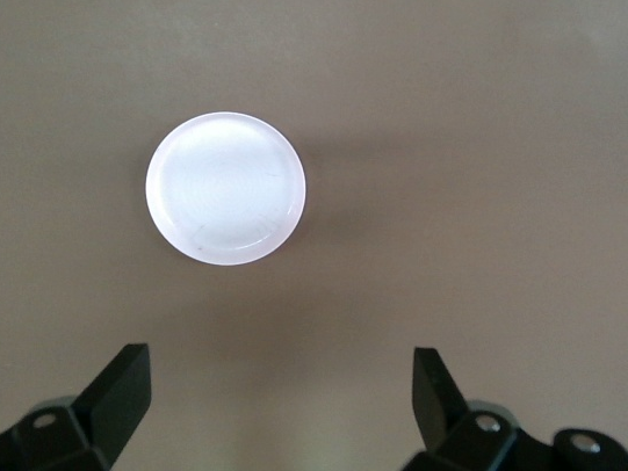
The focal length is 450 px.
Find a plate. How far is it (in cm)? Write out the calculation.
Pixel: (225, 189)
Opposite edges: (146, 189), (304, 189)
Span in the image = 304 − 146 = 158 px
Physical span ≈ 18.4 cm
Depth = focal length × physical span ÷ span in the image = 450 × 18.4 ÷ 158 = 52.4 cm
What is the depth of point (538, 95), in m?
0.578
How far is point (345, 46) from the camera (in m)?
0.529
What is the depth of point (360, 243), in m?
0.585
